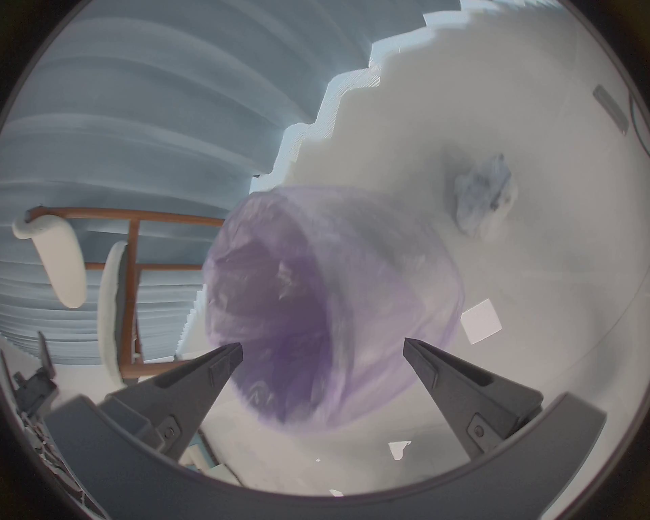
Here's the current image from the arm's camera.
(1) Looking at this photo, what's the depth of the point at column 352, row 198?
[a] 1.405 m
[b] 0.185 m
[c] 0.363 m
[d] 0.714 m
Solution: c
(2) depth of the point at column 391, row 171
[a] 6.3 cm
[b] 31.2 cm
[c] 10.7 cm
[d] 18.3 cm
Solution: b
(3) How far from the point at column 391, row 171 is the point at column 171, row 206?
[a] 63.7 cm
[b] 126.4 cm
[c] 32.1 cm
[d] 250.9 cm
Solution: a
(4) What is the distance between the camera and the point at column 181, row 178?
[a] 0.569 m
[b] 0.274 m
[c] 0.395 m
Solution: c
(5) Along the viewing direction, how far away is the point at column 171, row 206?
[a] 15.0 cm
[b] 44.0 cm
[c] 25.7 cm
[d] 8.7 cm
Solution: b
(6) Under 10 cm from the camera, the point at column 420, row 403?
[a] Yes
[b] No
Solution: b
